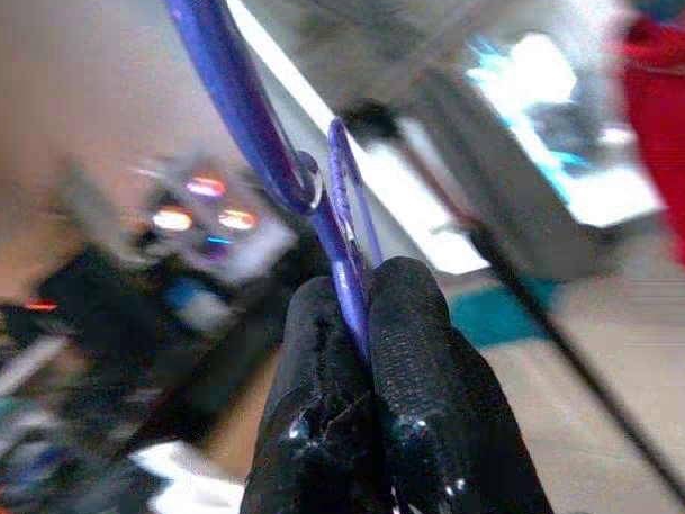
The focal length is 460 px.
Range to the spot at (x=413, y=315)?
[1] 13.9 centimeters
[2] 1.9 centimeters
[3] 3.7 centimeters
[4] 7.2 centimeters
[4] 7.2 centimeters
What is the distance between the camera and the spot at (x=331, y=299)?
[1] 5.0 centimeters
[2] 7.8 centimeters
[2] 7.8 centimeters
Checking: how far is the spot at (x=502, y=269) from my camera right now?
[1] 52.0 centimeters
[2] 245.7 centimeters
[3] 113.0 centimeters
[1] 52.0 centimeters
